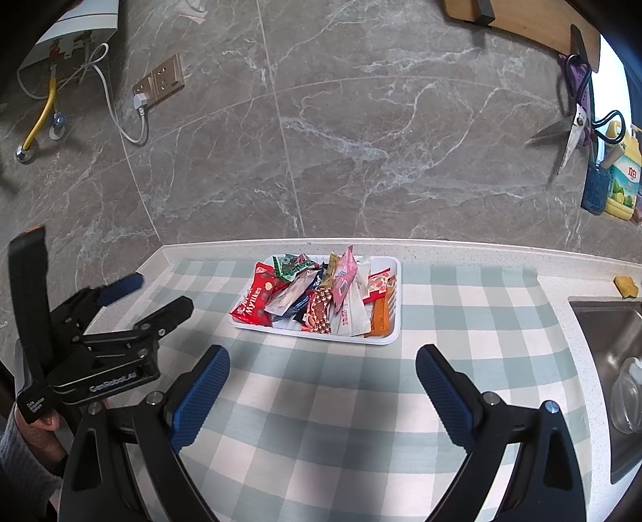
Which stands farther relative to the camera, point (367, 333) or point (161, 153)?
point (161, 153)

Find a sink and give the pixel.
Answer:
[610,345]

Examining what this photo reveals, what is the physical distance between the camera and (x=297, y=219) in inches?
18.72

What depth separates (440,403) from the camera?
2.90 inches

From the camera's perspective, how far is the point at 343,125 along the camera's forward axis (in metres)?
0.336

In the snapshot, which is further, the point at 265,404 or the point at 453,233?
the point at 453,233

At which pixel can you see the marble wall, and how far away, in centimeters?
(321, 120), 33.9 centimeters

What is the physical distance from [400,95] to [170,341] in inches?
22.72

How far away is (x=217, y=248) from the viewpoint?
0.562m

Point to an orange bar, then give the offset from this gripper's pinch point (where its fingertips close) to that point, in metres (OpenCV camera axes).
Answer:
[381,317], offset (0.085, 0.021, 0.217)

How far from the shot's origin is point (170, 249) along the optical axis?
24.02 inches

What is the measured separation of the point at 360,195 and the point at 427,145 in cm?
14.9

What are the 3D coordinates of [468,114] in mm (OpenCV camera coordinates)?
(224, -249, 265)

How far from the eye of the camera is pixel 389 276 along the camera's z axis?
42.2 centimetres

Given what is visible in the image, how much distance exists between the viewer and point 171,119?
1.216 feet

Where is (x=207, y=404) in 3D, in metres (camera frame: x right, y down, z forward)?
(-0.041, 0.046, 0.073)

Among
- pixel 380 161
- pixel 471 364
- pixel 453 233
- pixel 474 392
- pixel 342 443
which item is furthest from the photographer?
pixel 453 233

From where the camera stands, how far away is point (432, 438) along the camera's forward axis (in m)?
0.218

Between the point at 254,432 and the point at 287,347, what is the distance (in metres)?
0.140

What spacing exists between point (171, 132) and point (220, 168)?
0.515 ft

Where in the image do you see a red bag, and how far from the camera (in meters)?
[254, 301], 0.378 meters

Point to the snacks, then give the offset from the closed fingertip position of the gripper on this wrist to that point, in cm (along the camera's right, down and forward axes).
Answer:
(316, 297), offset (-0.9, -0.6, 23.8)
